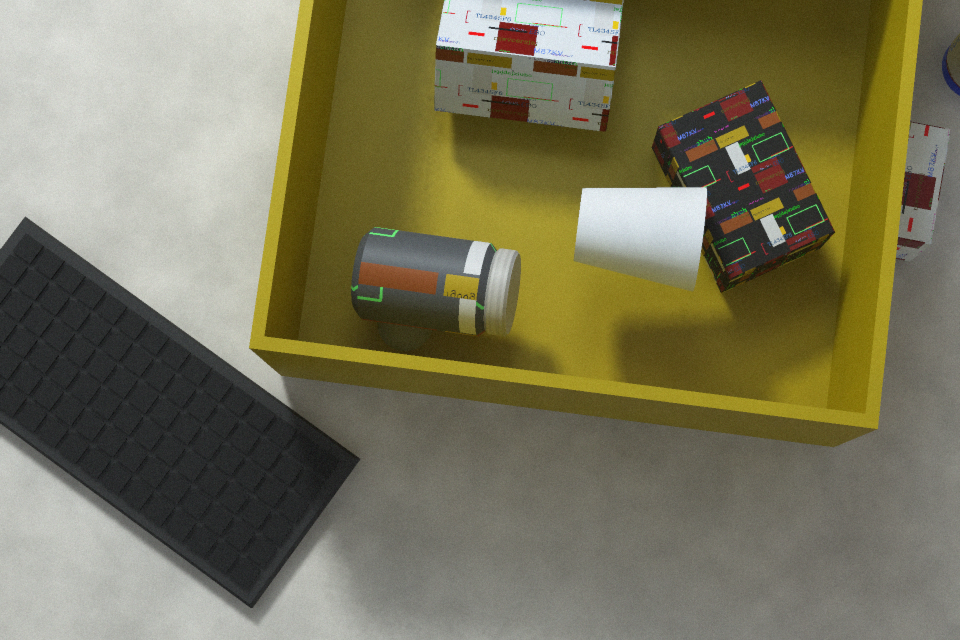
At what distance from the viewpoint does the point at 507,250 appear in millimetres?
1320

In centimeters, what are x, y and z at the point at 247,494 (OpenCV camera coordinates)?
(-16.5, 12.3, 137.2)

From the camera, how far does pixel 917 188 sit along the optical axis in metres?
1.33

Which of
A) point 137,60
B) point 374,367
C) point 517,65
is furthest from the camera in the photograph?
point 137,60

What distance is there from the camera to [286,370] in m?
1.35

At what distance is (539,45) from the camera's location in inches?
52.42

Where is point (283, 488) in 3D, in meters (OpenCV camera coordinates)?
(-0.139, 0.119, 1.372)

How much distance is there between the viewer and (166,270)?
4.631 feet

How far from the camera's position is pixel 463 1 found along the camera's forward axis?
1.35 metres

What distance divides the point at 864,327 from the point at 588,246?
0.19m

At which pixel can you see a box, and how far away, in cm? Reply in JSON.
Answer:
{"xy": [528, 60], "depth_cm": 132.9}

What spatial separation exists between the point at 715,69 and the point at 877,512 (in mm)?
341

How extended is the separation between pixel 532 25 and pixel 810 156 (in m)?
0.23

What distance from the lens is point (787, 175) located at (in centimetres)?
133.9

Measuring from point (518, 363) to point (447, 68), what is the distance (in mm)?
217

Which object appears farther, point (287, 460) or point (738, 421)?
point (287, 460)

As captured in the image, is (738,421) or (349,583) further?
(349,583)

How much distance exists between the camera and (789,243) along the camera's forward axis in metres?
1.33
